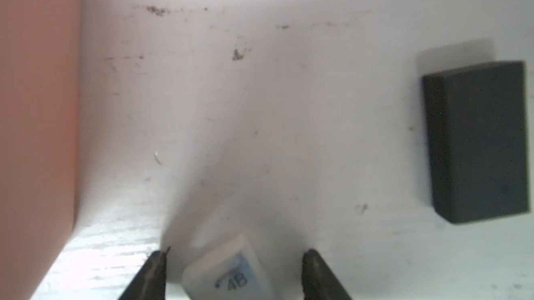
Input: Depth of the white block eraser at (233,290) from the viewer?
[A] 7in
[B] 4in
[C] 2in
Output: [B] 4in
